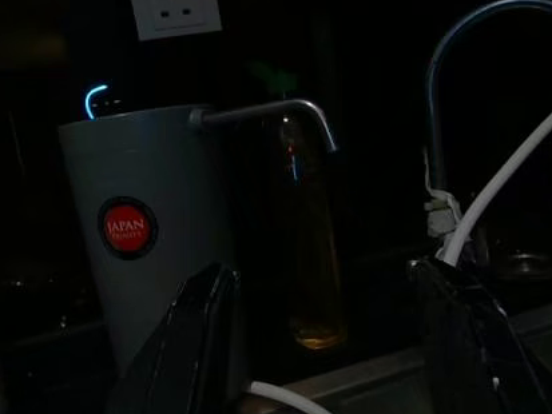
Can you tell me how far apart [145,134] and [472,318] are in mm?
326

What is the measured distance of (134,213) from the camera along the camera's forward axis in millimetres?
382

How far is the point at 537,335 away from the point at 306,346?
0.220m

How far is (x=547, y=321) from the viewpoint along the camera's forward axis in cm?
52.2

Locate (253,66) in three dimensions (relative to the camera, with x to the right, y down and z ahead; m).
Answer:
(-0.021, -0.132, 0.509)

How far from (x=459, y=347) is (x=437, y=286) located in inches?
0.51

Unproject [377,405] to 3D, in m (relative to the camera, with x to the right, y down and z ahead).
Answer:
(0.087, 0.169, 0.462)

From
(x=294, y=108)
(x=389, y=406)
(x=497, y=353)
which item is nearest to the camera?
(x=497, y=353)

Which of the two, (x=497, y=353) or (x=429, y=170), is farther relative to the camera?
(x=429, y=170)

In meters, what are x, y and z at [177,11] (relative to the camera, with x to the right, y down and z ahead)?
(-0.091, -0.180, 0.501)

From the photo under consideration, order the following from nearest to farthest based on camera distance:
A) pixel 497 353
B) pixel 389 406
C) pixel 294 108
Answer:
pixel 497 353 < pixel 294 108 < pixel 389 406

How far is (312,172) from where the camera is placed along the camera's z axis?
1.562ft

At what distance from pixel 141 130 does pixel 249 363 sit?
21.3 cm

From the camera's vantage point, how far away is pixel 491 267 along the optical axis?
0.594 metres

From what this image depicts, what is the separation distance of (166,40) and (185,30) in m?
0.020

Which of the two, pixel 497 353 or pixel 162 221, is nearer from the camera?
pixel 497 353

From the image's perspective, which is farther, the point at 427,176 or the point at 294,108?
the point at 427,176

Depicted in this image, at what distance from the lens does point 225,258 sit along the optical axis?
42.6 centimetres

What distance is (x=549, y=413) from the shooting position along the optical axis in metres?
0.068

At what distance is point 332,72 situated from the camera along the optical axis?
1.812 feet

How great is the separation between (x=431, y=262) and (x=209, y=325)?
4.3cm

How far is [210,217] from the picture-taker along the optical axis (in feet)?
1.338

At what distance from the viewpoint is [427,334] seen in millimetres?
101
